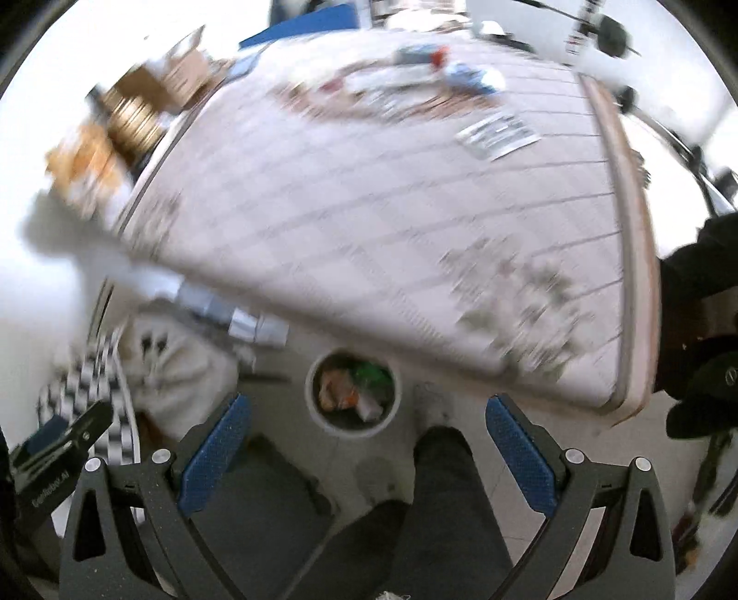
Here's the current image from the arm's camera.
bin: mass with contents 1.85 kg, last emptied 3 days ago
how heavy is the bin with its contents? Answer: the bin with its contents is 1.85 kg.
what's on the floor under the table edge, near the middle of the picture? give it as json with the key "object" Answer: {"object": "trash bin"}
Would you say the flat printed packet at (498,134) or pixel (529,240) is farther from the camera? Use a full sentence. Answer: As for the flat printed packet at (498,134) and pixel (529,240), the farther away is the flat printed packet at (498,134).
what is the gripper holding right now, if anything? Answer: nothing, it's empty
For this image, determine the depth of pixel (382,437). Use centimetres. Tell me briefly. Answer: Pixel (382,437) has a depth from the camera of 88.9cm.
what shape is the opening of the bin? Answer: round
